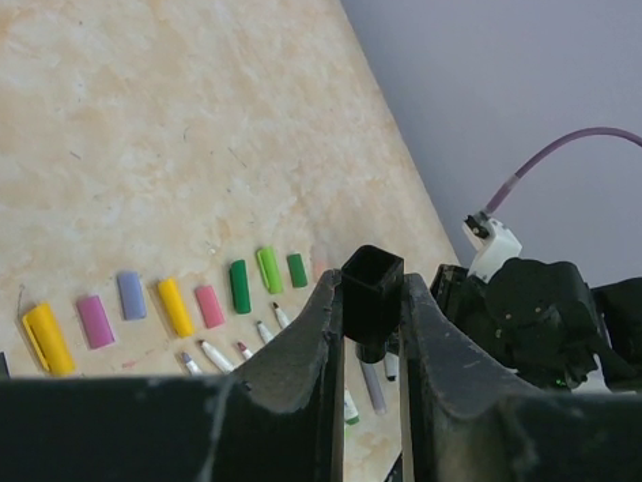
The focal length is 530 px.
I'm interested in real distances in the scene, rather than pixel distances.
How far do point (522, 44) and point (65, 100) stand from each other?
60.9 centimetres

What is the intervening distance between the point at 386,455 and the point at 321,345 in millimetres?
469

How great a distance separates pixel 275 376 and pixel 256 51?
21.11 inches

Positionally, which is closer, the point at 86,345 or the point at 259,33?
the point at 86,345

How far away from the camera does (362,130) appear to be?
700mm

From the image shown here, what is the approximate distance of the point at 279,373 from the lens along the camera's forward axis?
8.2 centimetres

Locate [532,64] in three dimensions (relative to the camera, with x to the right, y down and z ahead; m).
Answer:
(0.303, -0.253, 0.725)

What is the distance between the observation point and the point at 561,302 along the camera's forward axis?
35.9 cm

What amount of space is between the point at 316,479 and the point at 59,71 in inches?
15.14

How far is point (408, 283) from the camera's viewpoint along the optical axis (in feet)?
0.428

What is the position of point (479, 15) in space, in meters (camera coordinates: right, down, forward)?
(0.230, -0.328, 0.739)

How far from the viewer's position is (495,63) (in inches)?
29.47

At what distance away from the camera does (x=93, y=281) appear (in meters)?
0.347

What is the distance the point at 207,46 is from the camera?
504mm

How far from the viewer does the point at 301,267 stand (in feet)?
1.633

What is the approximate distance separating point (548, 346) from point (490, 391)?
0.345 metres

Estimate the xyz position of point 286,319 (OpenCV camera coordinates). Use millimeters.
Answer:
(-29, 66, 464)

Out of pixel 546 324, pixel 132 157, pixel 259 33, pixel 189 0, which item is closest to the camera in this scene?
pixel 546 324

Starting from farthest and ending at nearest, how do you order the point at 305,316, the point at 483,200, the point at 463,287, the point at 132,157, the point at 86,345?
the point at 483,200 > the point at 463,287 > the point at 132,157 > the point at 86,345 > the point at 305,316

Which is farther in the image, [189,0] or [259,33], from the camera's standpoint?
[259,33]

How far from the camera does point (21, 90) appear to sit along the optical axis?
1.147ft

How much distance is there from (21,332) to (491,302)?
0.303m
